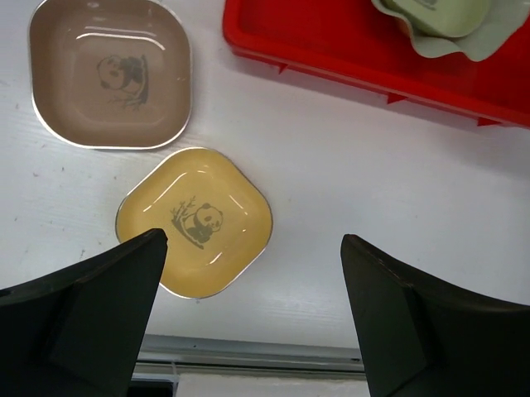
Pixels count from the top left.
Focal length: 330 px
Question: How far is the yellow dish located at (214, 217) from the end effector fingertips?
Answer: 23.3 cm in a straight line.

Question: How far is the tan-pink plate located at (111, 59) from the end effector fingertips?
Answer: 28.8 cm in a straight line.

